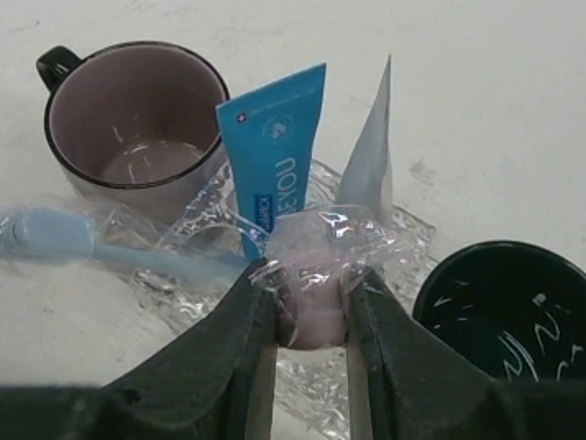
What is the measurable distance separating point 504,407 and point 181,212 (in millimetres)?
277

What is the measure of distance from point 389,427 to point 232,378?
2.2 centimetres

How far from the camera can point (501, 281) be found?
30.2 cm

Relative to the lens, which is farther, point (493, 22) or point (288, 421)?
point (493, 22)

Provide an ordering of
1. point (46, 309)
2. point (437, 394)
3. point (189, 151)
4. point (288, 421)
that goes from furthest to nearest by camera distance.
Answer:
point (189, 151)
point (46, 309)
point (288, 421)
point (437, 394)

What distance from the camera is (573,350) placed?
0.291 meters

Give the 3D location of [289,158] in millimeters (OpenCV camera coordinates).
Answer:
(-1, -26, 273)

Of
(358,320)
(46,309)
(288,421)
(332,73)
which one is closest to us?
(358,320)

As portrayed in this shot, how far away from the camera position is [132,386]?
0.080 meters

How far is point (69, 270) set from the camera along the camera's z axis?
371 mm

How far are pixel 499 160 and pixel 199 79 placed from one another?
20.0cm

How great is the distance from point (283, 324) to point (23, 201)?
0.308 m

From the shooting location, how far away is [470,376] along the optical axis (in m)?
0.083

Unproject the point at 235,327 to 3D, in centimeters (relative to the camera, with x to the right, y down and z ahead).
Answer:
(-0.9, 1.7, 10.4)

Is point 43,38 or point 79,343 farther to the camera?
point 43,38

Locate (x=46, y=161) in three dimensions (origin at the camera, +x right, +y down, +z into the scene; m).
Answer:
(-0.152, -0.036, 0.406)

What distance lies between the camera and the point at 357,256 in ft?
0.437

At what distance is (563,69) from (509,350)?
8.87 inches

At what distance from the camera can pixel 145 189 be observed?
0.961 feet

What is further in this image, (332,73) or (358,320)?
(332,73)

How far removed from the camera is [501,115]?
429 millimetres

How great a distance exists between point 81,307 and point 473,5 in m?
0.349

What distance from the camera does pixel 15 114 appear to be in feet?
1.389
